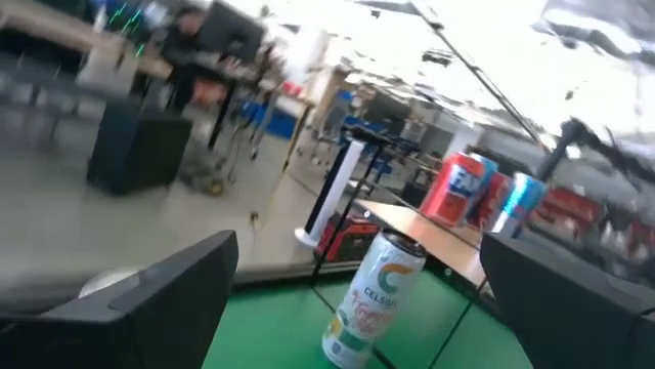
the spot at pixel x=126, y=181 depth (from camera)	200.1 cm
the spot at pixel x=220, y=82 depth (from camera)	287.0 cm
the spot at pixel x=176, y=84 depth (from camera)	265.4 cm
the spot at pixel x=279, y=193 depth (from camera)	334.4 cm
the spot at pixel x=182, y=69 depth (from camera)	261.2 cm
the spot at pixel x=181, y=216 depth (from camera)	214.9 cm
